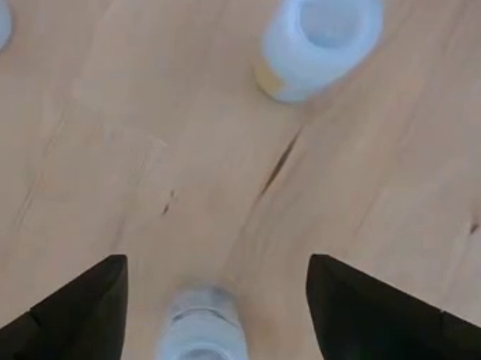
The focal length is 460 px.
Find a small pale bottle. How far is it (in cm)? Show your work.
Location: (325, 28)
Edge pixels: (281, 0), (351, 69)
Size in the image = √((351 − 281)² + (69 − 0)²) = 98 px
Actual size ≈ 3.0 cm
Depth = focal length × actual size / size in the image = 460 × 3.0 / 98 = 14.1 cm
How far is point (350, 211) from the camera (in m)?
0.200
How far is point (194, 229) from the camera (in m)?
0.204
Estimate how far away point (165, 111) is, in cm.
20.2
